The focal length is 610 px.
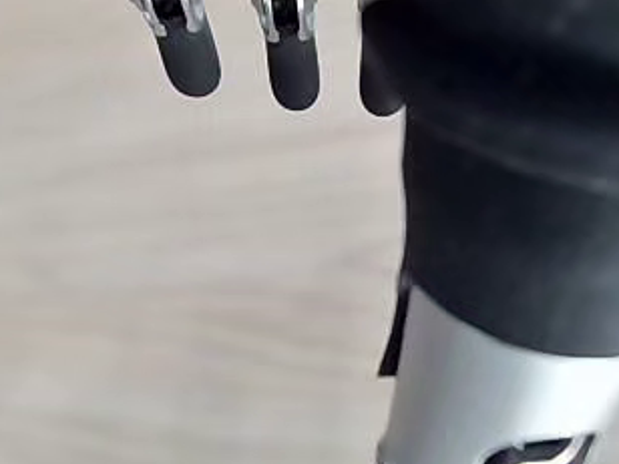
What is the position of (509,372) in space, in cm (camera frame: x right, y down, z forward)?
(3.0, 2.1, 8.9)

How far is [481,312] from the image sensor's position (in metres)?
0.086

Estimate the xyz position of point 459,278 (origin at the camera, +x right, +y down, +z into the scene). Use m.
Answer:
(0.022, 0.007, 0.085)

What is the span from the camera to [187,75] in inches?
7.62

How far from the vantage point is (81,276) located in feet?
1.514

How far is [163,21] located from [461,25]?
0.456 ft

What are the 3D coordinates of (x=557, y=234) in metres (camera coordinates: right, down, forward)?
(0.025, 0.000, 0.058)

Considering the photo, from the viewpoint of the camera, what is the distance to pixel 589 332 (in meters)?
0.082

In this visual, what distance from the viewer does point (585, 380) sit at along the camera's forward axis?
8.9 cm

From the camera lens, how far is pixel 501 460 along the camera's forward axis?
10.3cm

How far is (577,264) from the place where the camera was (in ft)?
0.196

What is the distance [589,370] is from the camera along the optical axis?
0.286ft

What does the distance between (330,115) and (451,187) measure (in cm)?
37.4

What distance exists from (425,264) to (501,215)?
0.103ft

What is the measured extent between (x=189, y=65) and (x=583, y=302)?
15.4 cm

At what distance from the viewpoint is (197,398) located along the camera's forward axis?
14.63 inches
